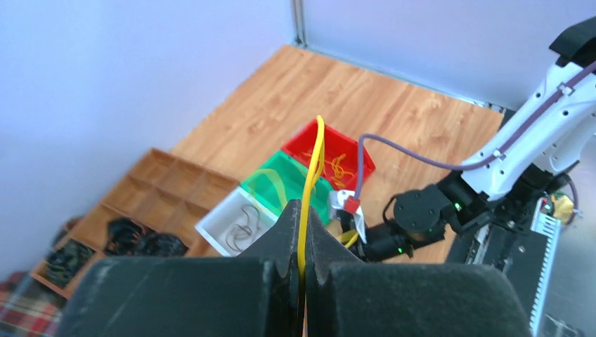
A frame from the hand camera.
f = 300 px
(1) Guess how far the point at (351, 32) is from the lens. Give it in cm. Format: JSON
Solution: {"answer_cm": 96.2}
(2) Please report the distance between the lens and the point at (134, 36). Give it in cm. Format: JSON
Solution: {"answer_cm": 60.9}
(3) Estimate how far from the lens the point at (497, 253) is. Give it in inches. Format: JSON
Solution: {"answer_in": 23.0}
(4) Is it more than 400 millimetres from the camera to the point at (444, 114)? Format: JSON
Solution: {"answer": true}
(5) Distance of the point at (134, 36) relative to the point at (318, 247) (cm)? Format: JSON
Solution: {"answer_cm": 69.2}
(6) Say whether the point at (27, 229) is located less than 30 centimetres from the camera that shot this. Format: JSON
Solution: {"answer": false}
